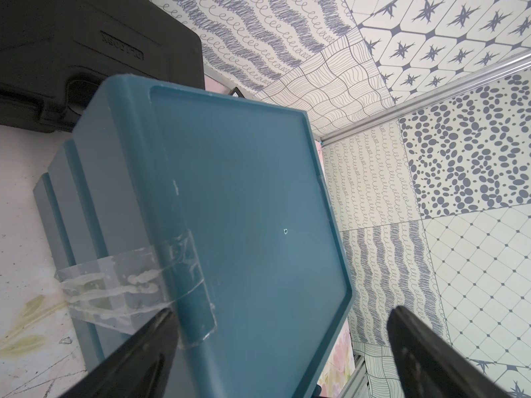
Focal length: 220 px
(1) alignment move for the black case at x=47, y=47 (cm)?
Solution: Left 21.9 centimetres, up 10.8 centimetres.
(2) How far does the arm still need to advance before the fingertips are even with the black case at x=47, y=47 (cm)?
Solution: ~18.0 centimetres.
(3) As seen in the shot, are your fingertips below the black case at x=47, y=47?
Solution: Yes.
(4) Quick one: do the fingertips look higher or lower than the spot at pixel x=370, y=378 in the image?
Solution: Higher.
